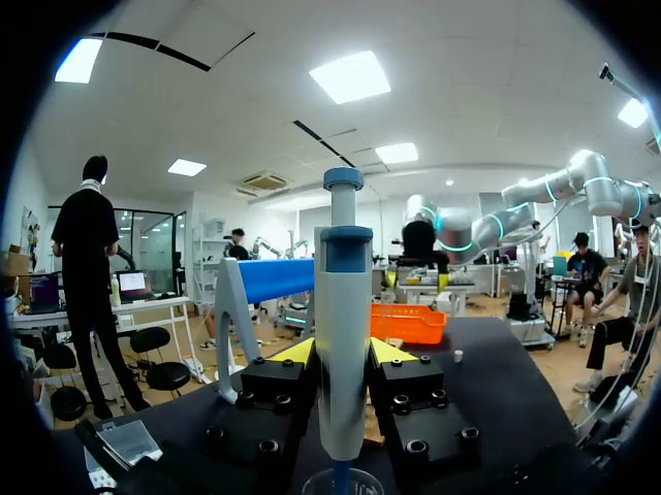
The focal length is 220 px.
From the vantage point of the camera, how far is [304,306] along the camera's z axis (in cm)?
298.2

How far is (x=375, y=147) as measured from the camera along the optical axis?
2981 millimetres

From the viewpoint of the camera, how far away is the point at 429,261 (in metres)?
0.451

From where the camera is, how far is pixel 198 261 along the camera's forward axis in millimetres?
3892

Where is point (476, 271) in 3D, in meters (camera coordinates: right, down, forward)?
(3.195, 0.318, 4.458)

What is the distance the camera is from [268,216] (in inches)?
230.06

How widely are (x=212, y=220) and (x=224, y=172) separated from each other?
4.215 ft

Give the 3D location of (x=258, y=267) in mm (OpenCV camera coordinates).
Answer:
(-131, 15, 334)

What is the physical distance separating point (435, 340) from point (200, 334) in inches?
117.88

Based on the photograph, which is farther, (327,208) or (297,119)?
(327,208)

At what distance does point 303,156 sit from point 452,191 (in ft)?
11.799

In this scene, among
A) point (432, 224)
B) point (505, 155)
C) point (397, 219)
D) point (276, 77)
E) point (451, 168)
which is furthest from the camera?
point (397, 219)

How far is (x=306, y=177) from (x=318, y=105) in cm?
226.9

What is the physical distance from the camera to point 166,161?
7.945 ft

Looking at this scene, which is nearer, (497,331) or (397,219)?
(497,331)

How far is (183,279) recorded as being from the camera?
450.2 centimetres

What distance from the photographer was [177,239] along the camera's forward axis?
14.740 feet

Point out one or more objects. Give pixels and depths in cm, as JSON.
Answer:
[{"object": "pipette", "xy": [343, 309], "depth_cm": 9.3}]
